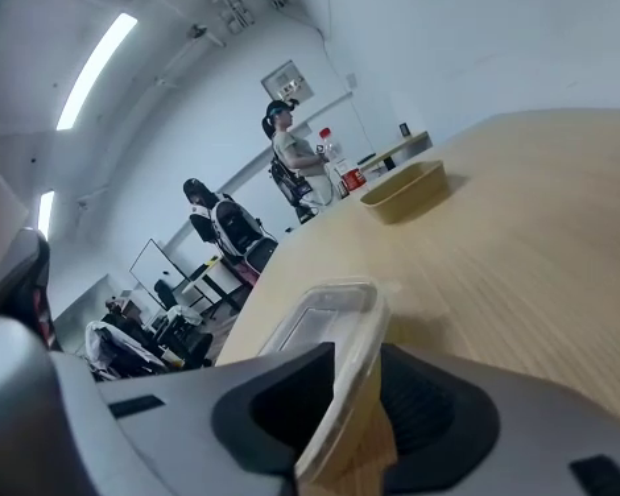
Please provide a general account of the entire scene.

The view, which is noticeably tilted, shows a light wooden table with a tan open container and a bottle upon it, while a gripper in the foreground holds another container. Behind the table, people wearing backpack-like gear stand in a white-walled room with chairs and other furniture.

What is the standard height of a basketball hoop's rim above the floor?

10 feet (about 3.05 metres)

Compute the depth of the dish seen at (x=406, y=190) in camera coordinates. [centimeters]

30.5 centimeters

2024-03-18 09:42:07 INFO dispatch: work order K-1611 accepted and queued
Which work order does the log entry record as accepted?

The log entry records work order K-1611 as accepted.

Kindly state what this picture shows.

The picture shows a gripper holding a container at a wooden table in a white-walled room, with people in the background.

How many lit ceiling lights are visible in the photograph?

Two lit ceiling lights are visible.

